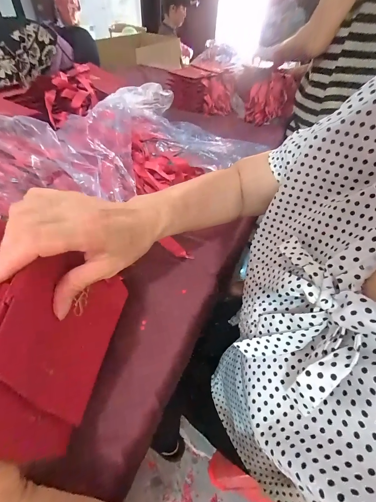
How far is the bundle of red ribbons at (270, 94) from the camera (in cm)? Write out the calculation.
Endpoints: (269, 75), (269, 123)
True size ≈ 16.2 cm
Size in pixels = 123 - 75 = 48 px
Focal length ≈ 230 px
Distance = focal length * true size / size in pixels = 230 * 16.2 / 48 = 77.6 cm
